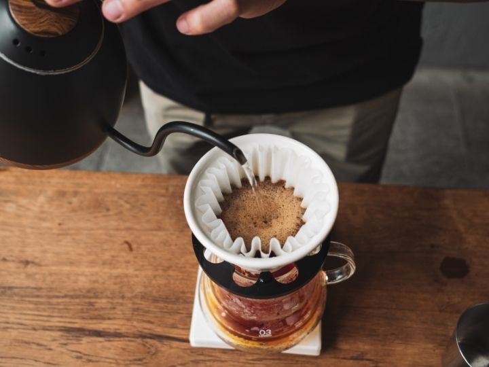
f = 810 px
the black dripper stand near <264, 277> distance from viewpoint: 25.8 inches
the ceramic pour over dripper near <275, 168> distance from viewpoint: 26.7 inches
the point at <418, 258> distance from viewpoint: 31.0 inches
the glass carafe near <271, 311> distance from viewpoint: 27.5 inches
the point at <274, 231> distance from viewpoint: 25.6 inches
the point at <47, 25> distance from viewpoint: 22.3 inches
